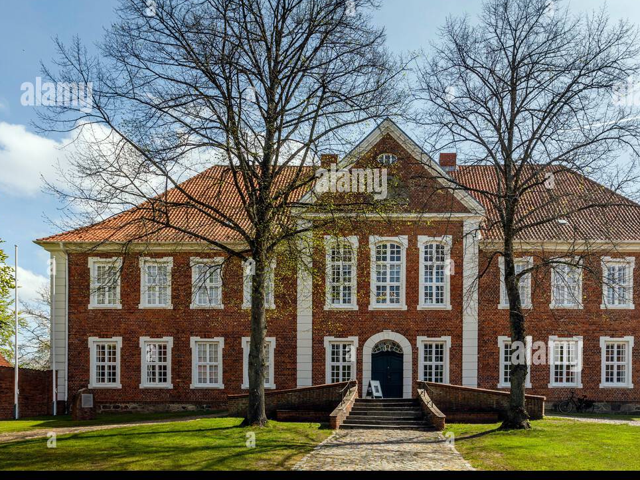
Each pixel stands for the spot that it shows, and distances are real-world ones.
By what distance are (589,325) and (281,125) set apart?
17.6 meters

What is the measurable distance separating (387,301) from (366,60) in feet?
39.8

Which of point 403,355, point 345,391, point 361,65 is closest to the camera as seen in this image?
point 361,65

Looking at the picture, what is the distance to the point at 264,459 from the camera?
1468cm

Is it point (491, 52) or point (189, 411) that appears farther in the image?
point (189, 411)

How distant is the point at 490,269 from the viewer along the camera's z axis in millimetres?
28823

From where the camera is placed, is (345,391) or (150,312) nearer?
(345,391)

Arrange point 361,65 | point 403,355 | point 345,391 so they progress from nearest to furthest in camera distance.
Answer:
point 361,65, point 345,391, point 403,355

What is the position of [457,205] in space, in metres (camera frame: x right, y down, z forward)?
(5.90, -1.48, 28.29)

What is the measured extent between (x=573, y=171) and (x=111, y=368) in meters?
21.1

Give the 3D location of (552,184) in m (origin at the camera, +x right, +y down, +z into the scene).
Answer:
(8.15, -1.95, 22.86)

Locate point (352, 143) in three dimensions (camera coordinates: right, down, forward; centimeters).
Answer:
(98, -289, 1965)

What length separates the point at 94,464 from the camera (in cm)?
1429

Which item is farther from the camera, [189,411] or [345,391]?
[189,411]

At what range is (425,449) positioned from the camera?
16578mm

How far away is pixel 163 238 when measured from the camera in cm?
2949

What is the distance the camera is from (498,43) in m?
20.4

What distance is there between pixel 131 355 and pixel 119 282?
325cm

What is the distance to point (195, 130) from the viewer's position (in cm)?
1903

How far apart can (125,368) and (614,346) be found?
21507 mm

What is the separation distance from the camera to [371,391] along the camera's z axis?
27635 mm

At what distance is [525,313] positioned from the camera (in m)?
29.0

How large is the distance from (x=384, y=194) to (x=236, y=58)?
20.1 feet
